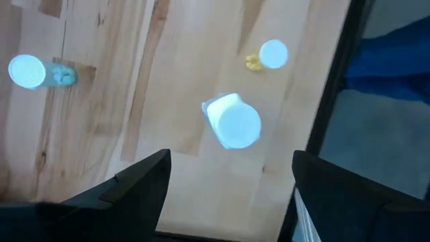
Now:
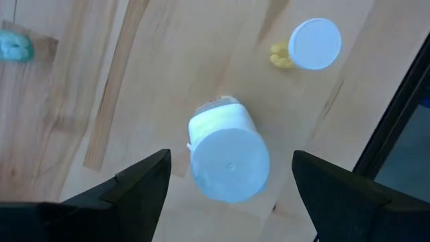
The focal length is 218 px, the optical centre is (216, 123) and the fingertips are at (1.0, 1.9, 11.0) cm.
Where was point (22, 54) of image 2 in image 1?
[71, 80]
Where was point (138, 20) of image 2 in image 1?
[155, 47]
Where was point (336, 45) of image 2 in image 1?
[285, 56]
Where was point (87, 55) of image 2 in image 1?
[118, 76]
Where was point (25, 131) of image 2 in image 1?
[72, 139]
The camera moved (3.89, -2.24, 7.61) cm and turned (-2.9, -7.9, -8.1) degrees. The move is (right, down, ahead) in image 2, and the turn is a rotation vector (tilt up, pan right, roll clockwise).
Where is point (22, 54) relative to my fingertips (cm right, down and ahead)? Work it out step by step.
In image 1: (71, 80)
Lens distortion: small
Corrected for the turn = (71, 80) rotated by (2.9, 7.9, 8.1) degrees = (117, 55)
Parallax in x = 117 − 22 = 95 px
Pixels from centre = 117 − 216 = -99 px
Depth = (focal length × move right − pixels from centre × move ahead) ÷ parallax = (218 × 3.89 − (-99) × 7.61) ÷ 95 = (848.02 − (-753.39)) ÷ 95 = 1601.41 ÷ 95 = 16.9 cm
Right of the camera ≈ -15.2 cm
Down from the camera ≈ -5.4 cm
From the fingertips = (right, down, depth) − fingertips = (-15.2, -5.4, 16.9) − (1.0, 1.9, 11.0) = (-16.2, -7.3, 5.9) cm
If I closed now, would that point be between the fingertips? no
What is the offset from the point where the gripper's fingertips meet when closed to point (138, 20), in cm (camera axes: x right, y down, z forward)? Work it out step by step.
In image 1: (155, 47)
Lens distortion: small
Corrected for the turn = (155, 47) rotated by (2.9, 7.9, 8.1) degrees = (197, 31)
Parallax in x = 197 − 138 = 59 px
Pixels from centre = 197 − 216 = -19 px
Depth = (focal length × move right − pixels from centre × move ahead) ÷ parallax = (218 × 3.89 − (-19) × 7.61) ÷ 59 = (848.02 − (-144.59)) ÷ 59 = 992.61 ÷ 59 = 16.8 cm
Right of the camera = (x − centre x) × depth ÷ focal length = (138 − 216) × 16.8 ÷ 218 = -6.0 cm
Down from the camera = (y − centre y) × depth ÷ focal length = (20 − 123) × 16.8 ÷ 218 = -7.9 cm
From the fingertips = (right, down, depth) − fingertips = (-6.0, -7.9, 16.8) − (1.0, 1.9, 11.0) = (-7.0, -9.8, 5.8) cm
If I closed now, would that point be between the fingertips? no
